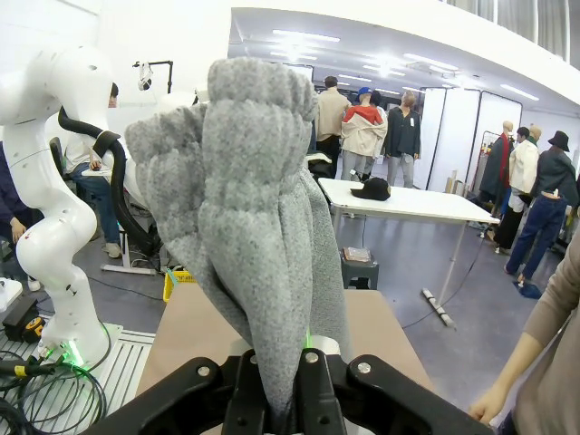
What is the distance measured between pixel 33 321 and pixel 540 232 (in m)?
3.763

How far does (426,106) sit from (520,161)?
130.85 inches

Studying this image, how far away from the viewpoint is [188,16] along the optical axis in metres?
3.197

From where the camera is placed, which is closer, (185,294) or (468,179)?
(185,294)

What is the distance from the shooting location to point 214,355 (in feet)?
2.095

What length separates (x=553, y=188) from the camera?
252.6 cm

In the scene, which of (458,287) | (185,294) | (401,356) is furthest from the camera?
(458,287)

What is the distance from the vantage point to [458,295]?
2552 millimetres

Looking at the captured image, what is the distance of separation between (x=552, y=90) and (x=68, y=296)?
6131 mm

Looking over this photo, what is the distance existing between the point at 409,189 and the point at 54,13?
12.128ft

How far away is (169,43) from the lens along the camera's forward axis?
3.291 m

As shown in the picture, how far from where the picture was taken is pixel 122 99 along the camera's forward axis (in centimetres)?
339.8

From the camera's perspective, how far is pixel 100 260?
99.14 inches

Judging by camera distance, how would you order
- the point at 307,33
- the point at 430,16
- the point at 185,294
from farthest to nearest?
the point at 307,33 → the point at 430,16 → the point at 185,294

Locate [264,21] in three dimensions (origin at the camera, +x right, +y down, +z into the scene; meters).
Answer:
(-0.362, -2.878, 3.946)

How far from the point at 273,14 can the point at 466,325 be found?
404.3 cm

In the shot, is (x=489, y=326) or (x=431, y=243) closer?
(x=489, y=326)

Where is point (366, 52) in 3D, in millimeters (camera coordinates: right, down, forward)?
(1341, -3095, 5114)

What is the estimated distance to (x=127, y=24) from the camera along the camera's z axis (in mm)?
3081

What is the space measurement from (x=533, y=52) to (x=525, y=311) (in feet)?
12.556

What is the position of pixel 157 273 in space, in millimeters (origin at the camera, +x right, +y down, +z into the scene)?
(-1059, 357, 2467)

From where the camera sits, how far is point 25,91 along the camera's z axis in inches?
16.69

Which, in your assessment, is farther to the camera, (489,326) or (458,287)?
(458,287)
